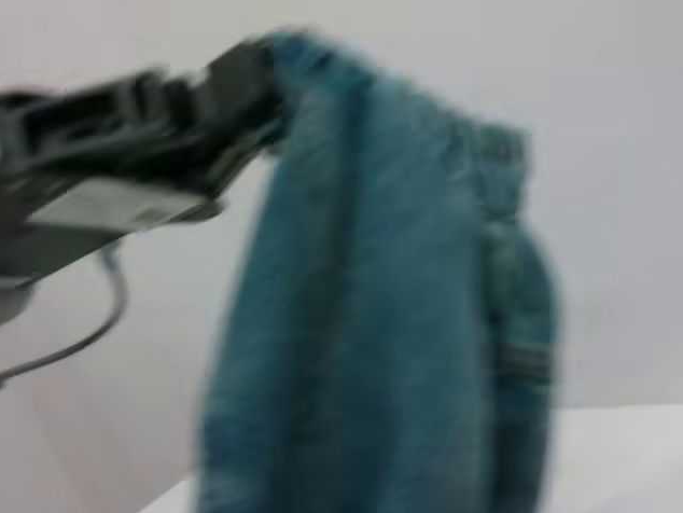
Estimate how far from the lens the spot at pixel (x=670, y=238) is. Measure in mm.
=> It's about 375 mm away.
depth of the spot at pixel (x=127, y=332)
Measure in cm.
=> That's 85.9 cm.
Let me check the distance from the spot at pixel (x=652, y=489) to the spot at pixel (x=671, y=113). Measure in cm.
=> approx 20.6 cm
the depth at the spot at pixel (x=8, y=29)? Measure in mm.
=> Close to 744 mm.
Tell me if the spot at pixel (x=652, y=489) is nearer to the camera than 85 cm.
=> Yes.
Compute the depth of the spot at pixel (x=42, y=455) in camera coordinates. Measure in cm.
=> 108.2 cm from the camera.
